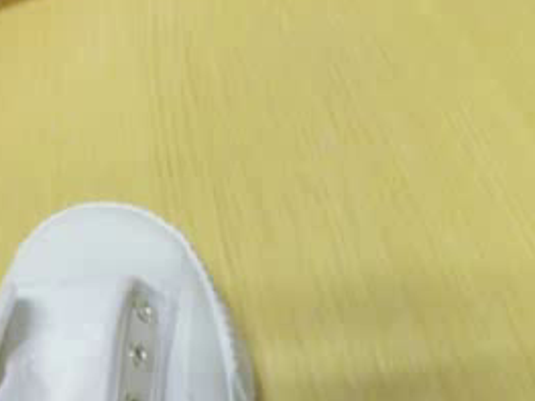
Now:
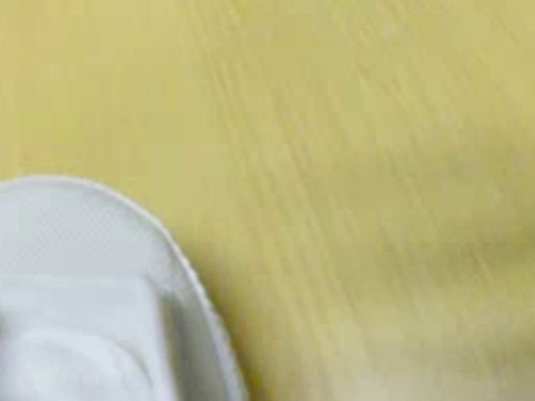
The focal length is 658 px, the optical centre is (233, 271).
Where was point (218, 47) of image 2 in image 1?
[169, 136]
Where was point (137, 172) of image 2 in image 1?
hidden
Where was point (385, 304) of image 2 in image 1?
[283, 392]
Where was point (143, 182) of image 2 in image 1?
hidden
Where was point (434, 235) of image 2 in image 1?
[337, 334]
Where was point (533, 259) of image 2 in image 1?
[425, 365]
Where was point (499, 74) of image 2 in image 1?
[421, 194]
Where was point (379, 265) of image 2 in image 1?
[282, 357]
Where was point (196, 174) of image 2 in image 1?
hidden
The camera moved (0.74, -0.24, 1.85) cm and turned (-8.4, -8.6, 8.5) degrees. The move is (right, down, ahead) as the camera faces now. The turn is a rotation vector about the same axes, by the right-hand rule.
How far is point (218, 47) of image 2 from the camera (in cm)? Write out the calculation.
In image 1: (169, 136)
Lens distortion: too large to triangulate
Estimated depth ≈ 27.6 cm
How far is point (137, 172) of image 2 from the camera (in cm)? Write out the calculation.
In image 1: hidden, so can't triangulate
Estimated depth ≈ 26.1 cm
